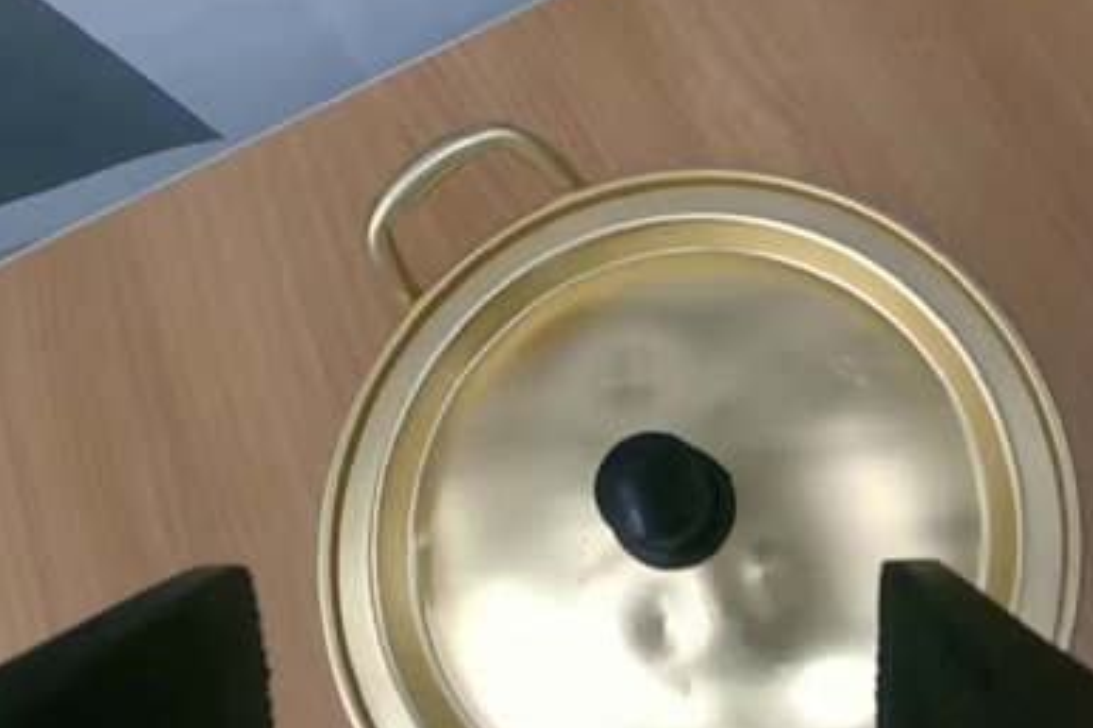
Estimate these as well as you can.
Question: Can I get the width of the little black knob?
1. 122 mm
2. 48 mm
3. 77 mm
4. 30 mm
Answer: 4

Question: How far off is the lid seen at (697, 641) from the little black knob seen at (664, 494)?
1. 20 mm
2. 12 mm
3. 7 mm
4. 35 mm
Answer: 4

